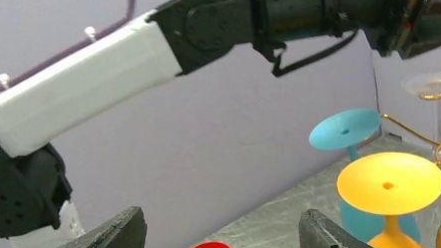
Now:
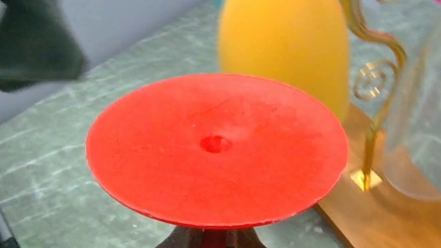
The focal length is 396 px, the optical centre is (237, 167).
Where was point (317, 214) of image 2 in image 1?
out of view
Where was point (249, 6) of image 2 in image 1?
out of view
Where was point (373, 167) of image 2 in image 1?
out of view
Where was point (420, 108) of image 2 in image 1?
out of view
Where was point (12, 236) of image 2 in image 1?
out of view
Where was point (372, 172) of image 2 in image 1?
out of view
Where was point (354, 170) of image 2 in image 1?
out of view
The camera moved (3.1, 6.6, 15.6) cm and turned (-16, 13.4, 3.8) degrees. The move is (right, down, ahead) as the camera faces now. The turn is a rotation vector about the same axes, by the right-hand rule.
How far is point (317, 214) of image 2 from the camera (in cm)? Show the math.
In image 1: out of view, so can't triangulate
Depth ≈ 41.8 cm
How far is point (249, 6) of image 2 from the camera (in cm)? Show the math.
In image 1: out of view, so can't triangulate
Depth ≈ 19.8 cm
